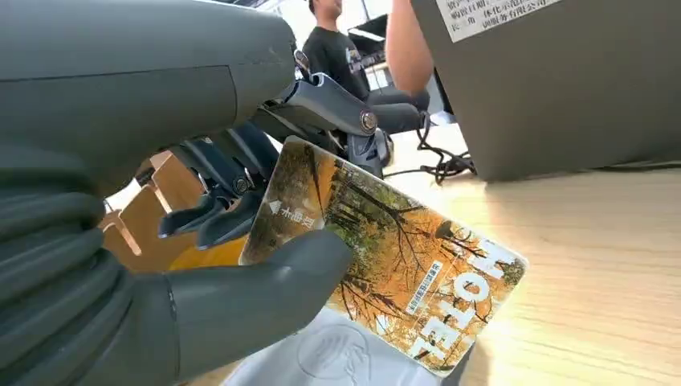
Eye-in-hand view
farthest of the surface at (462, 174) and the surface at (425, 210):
the surface at (462, 174)
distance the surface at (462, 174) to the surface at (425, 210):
19.8 centimetres
